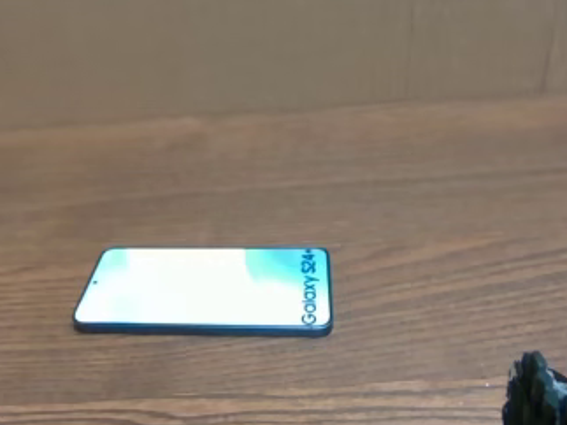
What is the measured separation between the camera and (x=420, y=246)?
0.406 m

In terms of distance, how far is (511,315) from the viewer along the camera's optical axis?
0.348m

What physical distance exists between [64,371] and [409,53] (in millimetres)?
457

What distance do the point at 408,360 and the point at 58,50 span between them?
1.527 feet

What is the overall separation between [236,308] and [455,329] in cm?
12.9

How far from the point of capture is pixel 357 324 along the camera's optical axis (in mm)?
346

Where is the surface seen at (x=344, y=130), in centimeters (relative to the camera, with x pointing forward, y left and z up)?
(56.9, -6.0, 8.1)

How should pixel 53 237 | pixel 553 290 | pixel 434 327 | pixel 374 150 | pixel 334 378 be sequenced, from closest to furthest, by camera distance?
pixel 334 378 < pixel 434 327 < pixel 553 290 < pixel 53 237 < pixel 374 150

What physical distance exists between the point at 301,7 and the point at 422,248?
291 mm

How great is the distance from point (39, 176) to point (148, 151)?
0.344 feet

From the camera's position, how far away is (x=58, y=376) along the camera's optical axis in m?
0.318

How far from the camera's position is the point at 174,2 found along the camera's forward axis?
55.5cm

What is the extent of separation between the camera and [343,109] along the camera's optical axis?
61.0 centimetres

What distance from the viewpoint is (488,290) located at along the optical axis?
0.367m

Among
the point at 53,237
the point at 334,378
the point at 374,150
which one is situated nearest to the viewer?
the point at 334,378

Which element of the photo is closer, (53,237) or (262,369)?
(262,369)

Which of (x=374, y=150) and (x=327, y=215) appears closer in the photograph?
(x=327, y=215)

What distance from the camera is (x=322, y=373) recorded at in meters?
0.316

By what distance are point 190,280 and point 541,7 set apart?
459mm

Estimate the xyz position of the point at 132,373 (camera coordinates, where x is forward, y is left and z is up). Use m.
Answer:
(0.319, 0.085, -0.090)

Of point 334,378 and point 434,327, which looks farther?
point 434,327

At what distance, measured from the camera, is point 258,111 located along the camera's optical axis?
621mm

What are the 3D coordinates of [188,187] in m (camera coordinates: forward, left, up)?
(0.492, 0.083, 0.022)
